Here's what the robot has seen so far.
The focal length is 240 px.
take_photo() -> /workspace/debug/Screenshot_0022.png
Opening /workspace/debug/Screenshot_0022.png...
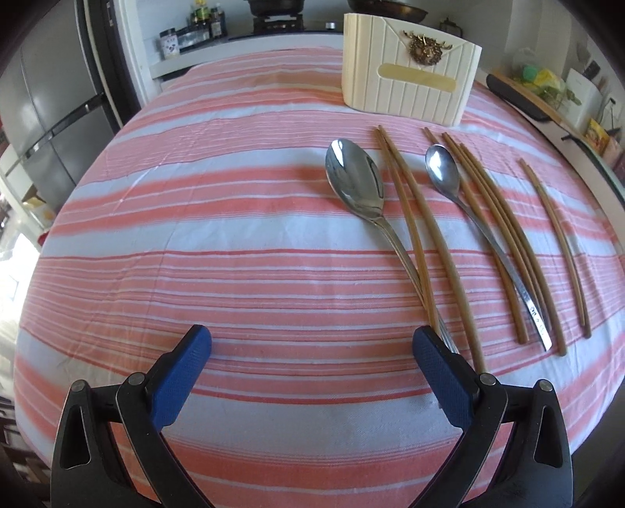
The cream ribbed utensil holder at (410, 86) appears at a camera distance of 206 mm.
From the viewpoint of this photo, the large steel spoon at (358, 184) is 150 mm away.
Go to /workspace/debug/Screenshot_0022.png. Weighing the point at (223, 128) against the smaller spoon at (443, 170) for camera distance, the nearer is the smaller spoon at (443, 170).
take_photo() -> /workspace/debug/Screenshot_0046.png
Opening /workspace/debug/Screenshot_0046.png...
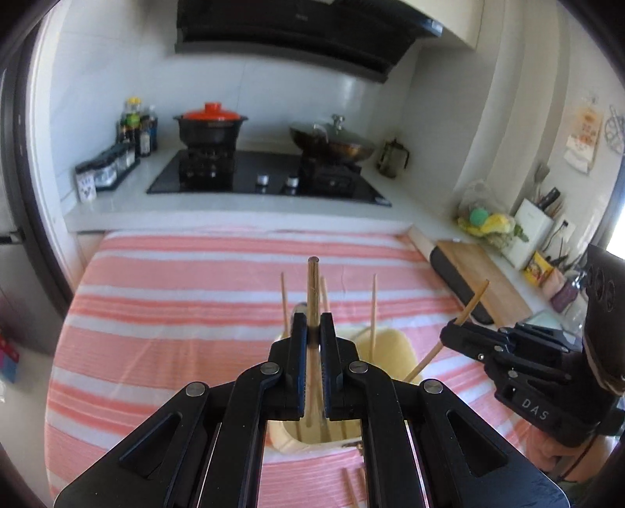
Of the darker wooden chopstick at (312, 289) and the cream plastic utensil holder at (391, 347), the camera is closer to the darker wooden chopstick.
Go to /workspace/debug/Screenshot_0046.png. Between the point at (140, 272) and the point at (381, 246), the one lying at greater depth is the point at (381, 246).
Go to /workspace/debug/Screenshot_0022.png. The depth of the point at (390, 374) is 102 mm.
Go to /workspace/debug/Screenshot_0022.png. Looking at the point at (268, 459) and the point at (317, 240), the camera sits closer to the point at (268, 459).
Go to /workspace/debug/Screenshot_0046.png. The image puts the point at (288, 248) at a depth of 558 mm.
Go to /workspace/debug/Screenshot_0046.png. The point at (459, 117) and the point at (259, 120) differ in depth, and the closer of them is the point at (459, 117).
